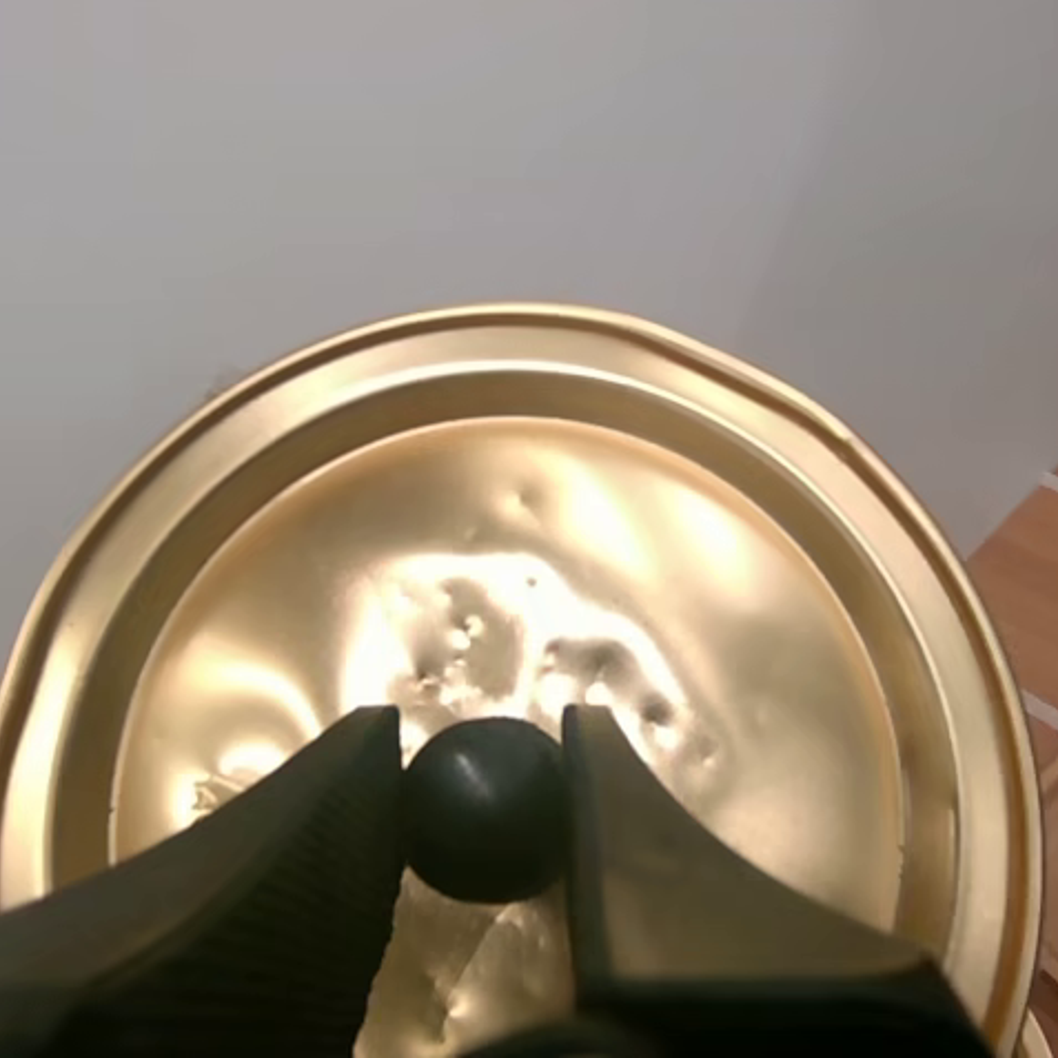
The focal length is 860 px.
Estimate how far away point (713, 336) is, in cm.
42.9
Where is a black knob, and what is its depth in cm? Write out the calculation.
Pixel: (486, 815)
Edges: (484, 719), (484, 901)
Apparent span = 901 - 719 = 182 px
Actual span ≈ 2.5 cm
Depth = focal length × actual span / apparent span = 860 × 2.5 / 182 = 11.8 cm
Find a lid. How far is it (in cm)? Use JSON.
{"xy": [513, 551], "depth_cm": 14.9}
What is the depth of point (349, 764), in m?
0.102
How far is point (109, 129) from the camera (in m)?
0.263
